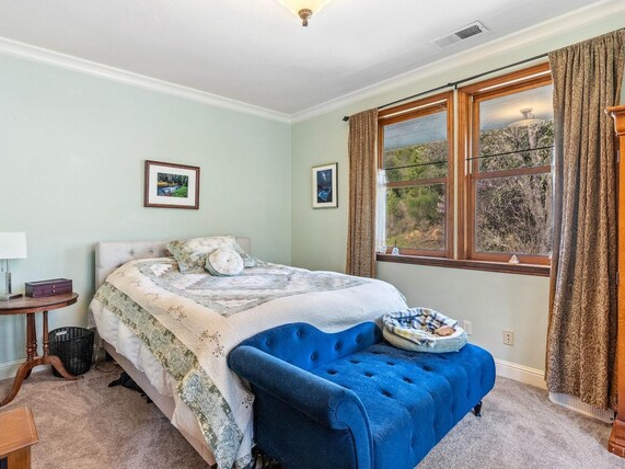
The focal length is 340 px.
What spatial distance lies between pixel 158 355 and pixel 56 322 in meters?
1.73

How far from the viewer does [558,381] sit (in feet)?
7.41

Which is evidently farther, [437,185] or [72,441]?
[437,185]

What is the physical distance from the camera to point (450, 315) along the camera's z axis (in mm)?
2961

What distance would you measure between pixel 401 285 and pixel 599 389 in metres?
1.56

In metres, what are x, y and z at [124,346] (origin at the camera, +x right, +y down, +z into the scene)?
(-1.20, 0.71, 2.17)

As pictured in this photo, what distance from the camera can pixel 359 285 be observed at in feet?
7.74

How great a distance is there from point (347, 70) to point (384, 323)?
7.48 feet

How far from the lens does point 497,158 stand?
278 centimetres

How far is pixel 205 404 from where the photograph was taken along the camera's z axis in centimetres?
142

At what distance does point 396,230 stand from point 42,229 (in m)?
3.12

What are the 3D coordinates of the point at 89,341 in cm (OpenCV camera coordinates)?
(-181, 87, 278)

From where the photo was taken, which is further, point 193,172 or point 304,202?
point 304,202

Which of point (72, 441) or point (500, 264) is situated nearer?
point (72, 441)

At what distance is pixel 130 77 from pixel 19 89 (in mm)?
855

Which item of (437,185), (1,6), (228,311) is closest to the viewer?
(228,311)

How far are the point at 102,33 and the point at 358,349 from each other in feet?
9.30

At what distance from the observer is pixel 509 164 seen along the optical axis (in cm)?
271

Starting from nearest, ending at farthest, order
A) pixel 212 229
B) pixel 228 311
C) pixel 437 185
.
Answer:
pixel 228 311, pixel 437 185, pixel 212 229

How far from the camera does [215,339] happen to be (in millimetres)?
1522

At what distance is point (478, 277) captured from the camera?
2.79m

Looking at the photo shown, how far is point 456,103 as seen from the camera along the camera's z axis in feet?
9.56

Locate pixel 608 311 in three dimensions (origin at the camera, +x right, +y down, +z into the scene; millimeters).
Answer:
(1731, 452, 2030)
